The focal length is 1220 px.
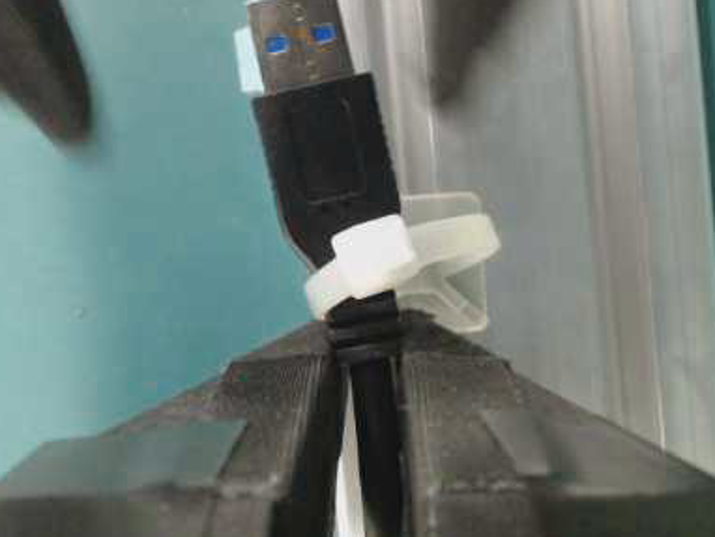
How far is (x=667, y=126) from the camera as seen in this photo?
7.50 inches

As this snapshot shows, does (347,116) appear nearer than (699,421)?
Yes

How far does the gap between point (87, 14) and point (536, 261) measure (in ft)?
0.288

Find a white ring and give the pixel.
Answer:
(407, 261)

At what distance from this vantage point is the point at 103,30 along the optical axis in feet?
0.692

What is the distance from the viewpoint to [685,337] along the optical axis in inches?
7.35

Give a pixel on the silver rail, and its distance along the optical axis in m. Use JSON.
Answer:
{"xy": [584, 124], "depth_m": 0.191}

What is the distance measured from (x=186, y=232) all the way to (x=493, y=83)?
0.059 m

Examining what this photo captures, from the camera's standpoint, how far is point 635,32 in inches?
7.58

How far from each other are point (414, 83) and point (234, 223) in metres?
0.040

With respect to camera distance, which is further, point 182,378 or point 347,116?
point 182,378

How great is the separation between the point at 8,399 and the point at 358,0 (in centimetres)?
9.0

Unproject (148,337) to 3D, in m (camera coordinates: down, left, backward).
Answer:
(0.012, 0.036, -0.211)

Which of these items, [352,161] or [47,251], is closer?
[352,161]

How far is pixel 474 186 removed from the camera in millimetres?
192

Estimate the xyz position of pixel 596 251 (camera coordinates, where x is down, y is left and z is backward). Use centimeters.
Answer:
(-0.3, -3.7, -18.9)

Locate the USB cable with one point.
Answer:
[326, 171]

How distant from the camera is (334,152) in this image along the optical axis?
145 millimetres

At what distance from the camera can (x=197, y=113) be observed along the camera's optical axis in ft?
0.690

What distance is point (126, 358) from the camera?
0.211 m
